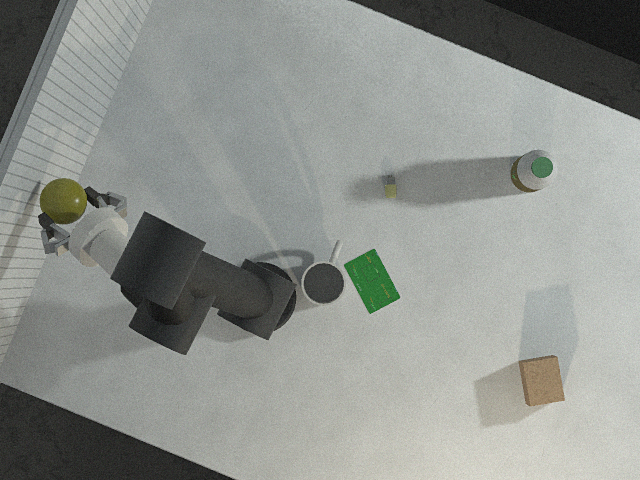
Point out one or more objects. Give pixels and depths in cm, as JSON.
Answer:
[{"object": "mug", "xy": [324, 280], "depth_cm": 282.3}, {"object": "box", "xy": [541, 380], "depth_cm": 276.5}]

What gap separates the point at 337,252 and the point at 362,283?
11.1 cm

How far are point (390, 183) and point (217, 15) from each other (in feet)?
1.209

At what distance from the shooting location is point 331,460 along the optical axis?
2.822 meters

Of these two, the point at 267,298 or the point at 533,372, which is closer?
the point at 267,298

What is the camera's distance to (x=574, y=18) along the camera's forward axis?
3.522m

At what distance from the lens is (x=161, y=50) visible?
283.3 cm

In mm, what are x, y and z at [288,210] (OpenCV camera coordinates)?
(-48, -45, 2829)

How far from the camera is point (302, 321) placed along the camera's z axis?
9.271 ft

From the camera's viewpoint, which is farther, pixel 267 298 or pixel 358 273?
pixel 358 273

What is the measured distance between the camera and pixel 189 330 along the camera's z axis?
2344mm

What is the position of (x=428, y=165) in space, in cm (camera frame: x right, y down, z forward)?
(16.5, -11.4, 283.0)

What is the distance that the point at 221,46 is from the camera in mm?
2833

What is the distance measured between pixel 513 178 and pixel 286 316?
0.399 metres

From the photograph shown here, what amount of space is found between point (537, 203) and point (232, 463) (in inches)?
24.02

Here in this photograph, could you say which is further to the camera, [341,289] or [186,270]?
[341,289]

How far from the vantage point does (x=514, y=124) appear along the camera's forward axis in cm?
283.2

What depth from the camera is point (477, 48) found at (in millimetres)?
3720
